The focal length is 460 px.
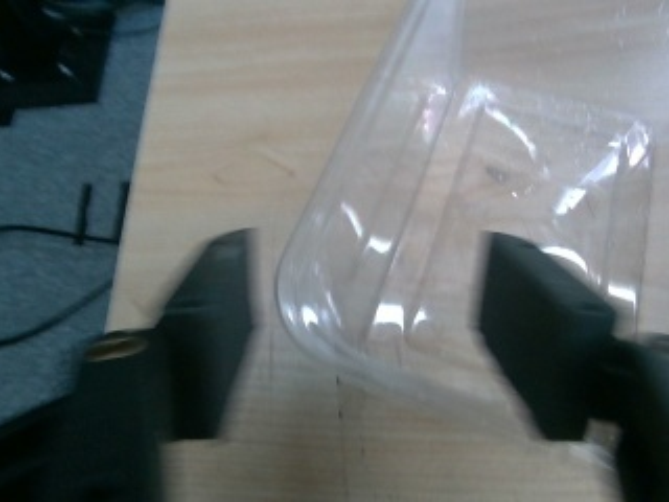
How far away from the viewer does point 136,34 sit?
1094mm

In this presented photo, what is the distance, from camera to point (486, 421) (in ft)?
0.449

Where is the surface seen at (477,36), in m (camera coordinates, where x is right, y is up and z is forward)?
(0.068, 0.102, 0.216)

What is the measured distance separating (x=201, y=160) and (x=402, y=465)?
137 millimetres

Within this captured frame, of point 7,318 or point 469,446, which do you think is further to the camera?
point 7,318

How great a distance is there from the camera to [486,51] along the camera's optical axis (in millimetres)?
212

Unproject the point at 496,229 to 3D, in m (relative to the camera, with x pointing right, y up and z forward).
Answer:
(0.060, 0.008, 0.168)

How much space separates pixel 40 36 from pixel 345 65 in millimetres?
1106

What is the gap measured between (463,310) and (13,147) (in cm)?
109.9

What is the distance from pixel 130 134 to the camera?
0.949 m

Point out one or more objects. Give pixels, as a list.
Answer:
- clear plastic lid [469, 220]

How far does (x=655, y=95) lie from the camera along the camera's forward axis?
0.196 meters

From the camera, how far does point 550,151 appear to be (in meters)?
0.184

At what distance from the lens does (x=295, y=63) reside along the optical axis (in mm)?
212

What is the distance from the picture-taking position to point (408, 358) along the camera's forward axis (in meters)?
0.147

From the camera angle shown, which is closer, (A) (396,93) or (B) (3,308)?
(A) (396,93)

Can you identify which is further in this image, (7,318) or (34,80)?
(34,80)

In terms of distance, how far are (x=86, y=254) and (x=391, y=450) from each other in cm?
84.1
